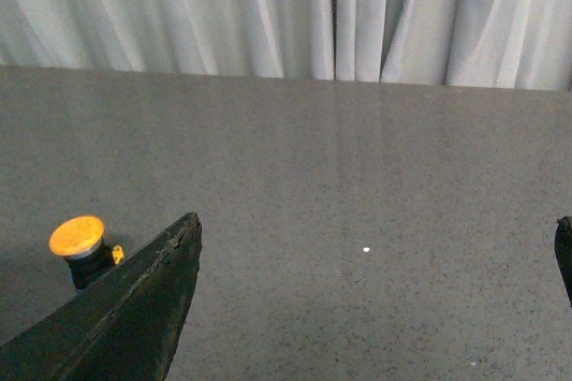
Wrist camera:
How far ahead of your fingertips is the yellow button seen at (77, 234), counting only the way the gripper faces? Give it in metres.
~0.166 metres.

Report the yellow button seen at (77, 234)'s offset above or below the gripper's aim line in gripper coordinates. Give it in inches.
6.4 inches down.

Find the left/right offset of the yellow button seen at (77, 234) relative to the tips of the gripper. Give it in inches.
8.4 inches to the left.

